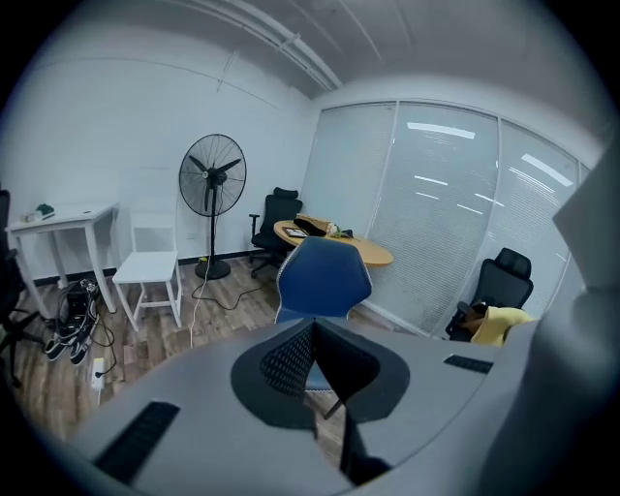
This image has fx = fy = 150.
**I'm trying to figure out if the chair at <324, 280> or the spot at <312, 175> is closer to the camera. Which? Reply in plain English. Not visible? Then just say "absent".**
Depth-wise, of the chair at <324, 280> and the spot at <312, 175>, the nearer is the chair at <324, 280>.

